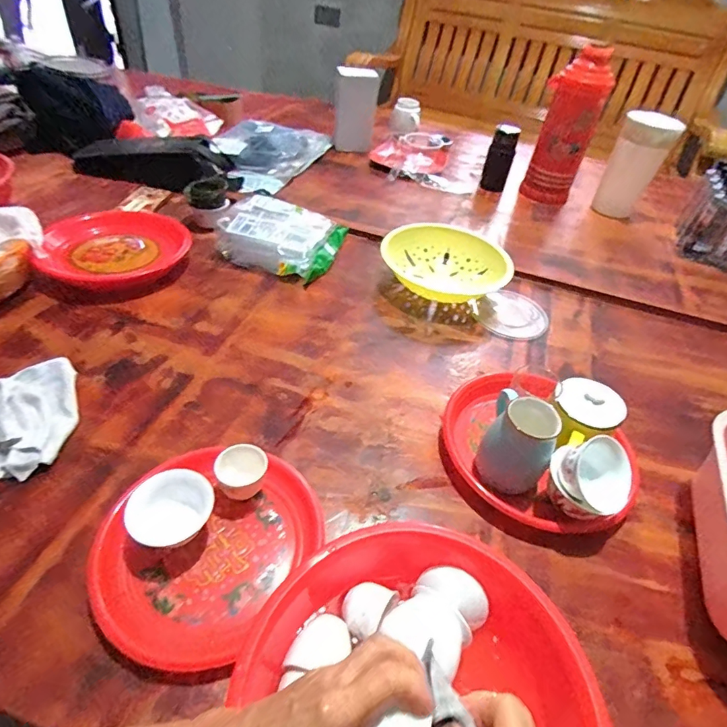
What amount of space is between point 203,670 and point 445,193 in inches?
46.04

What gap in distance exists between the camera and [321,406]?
65.2cm

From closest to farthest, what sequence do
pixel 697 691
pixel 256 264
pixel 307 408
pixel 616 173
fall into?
1. pixel 697 691
2. pixel 307 408
3. pixel 256 264
4. pixel 616 173

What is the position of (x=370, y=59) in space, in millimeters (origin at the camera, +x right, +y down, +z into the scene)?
(35, -1497, 2224)

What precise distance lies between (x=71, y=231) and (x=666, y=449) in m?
1.081

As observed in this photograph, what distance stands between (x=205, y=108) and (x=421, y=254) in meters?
0.861

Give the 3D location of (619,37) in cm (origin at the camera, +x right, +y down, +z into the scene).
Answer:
(123.2, -156.9, 217.3)

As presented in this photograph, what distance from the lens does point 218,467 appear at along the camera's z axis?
522 millimetres

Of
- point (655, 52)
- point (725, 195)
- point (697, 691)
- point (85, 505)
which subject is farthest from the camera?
point (655, 52)

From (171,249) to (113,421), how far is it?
1.281ft

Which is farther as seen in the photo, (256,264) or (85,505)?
(256,264)

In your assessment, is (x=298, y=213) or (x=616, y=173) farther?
(x=616, y=173)

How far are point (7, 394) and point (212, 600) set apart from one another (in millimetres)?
367

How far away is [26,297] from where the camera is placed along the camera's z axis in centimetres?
74.6

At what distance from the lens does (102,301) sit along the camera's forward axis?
0.763 metres

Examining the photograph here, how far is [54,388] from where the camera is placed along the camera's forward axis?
607 mm

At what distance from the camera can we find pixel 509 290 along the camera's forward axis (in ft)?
3.015

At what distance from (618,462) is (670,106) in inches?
97.97

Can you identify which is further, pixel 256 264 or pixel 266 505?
pixel 256 264

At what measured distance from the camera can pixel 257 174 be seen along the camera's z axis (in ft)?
3.714

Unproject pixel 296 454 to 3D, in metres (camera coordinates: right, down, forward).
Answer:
(-0.087, 0.118, 0.589)

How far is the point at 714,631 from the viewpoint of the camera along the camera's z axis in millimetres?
479

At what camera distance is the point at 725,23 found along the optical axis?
1.979 metres
